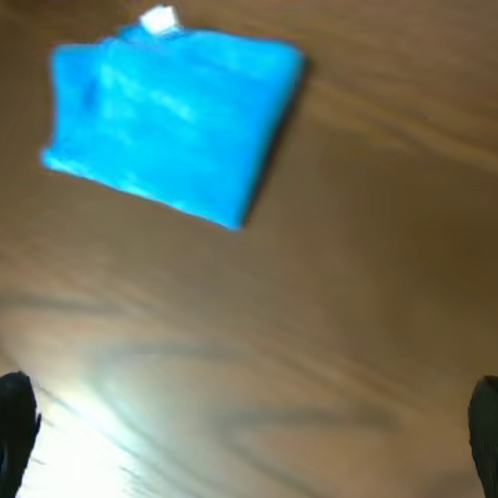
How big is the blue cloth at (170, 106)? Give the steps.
Actual span ≈ 16.9 cm
Edge pixels: (51, 66), (270, 140)
Span in pixels = √((270 - 51)² + (140 - 66)²) = 231 px
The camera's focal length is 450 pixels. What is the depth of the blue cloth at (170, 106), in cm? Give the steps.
Distance = focal length · actual span / span in pixels = 450 · 16.9 / 231 = 32.9 cm
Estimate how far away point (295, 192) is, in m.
0.324
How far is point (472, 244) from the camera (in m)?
0.306
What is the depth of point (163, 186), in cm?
30.2
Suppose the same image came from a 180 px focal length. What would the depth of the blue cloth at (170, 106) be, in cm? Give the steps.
Distance = focal length · actual span / span in pixels = 180 · 16.9 / 231 = 13.2 cm
